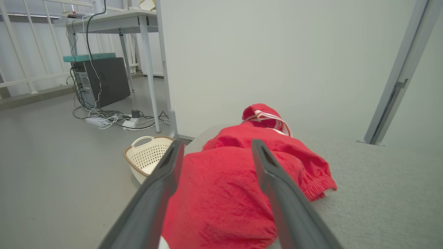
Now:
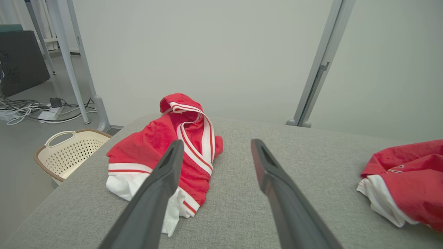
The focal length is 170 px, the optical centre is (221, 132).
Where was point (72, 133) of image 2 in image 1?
[151, 138]
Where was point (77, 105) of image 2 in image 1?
[151, 117]
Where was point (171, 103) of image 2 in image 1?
[256, 111]
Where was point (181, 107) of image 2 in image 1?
[265, 115]
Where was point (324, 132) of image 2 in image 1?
[407, 152]
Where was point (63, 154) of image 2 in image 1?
[143, 154]
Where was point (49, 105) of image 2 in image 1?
[130, 116]
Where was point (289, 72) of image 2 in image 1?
[359, 89]
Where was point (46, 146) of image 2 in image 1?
[132, 147]
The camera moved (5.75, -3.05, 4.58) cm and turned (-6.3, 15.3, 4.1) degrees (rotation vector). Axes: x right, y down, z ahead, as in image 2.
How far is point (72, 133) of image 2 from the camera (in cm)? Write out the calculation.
Same point in image 1: (151, 138)
Lens distortion: too large to triangulate
Depth by eye ≈ 73.4 cm
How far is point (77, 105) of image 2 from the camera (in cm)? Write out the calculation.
Same point in image 1: (151, 117)
Lens distortion: too large to triangulate
Depth by eye ≈ 126.4 cm
